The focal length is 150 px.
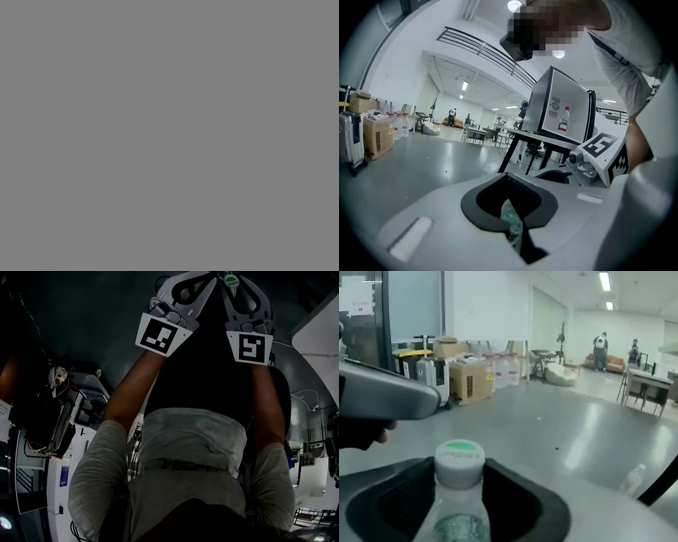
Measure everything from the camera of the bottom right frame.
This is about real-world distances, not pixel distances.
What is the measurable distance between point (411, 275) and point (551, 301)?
4666 mm

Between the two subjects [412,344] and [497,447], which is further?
[412,344]

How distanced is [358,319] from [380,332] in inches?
13.86

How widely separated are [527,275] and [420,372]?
12.021ft

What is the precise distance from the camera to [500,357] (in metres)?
2.297

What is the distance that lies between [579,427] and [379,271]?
3.062 meters

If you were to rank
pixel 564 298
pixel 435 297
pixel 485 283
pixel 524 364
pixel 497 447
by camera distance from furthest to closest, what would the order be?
pixel 564 298 → pixel 524 364 → pixel 485 283 → pixel 435 297 → pixel 497 447

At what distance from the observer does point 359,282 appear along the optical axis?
85.9cm

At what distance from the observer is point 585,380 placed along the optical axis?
14.748ft

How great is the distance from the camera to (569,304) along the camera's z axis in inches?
226.72

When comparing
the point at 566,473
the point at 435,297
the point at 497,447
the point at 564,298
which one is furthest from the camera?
the point at 564,298

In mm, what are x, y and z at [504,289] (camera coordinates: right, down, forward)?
(65, -2356, 2582)

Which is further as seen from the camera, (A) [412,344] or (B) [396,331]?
(A) [412,344]

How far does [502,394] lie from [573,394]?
1.237 m

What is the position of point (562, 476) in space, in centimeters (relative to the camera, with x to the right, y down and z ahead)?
(34.4, 42.9, 93.7)

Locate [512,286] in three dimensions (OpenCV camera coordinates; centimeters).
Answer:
(25.2, -255.3, 272.8)

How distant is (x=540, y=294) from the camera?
3.910 m

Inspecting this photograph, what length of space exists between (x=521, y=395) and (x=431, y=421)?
136.5 cm

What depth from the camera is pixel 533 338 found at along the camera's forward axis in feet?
14.041

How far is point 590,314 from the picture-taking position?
5.623 m

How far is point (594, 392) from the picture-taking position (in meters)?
3.482

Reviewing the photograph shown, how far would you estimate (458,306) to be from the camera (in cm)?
192.5

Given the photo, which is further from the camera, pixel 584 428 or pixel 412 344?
pixel 412 344
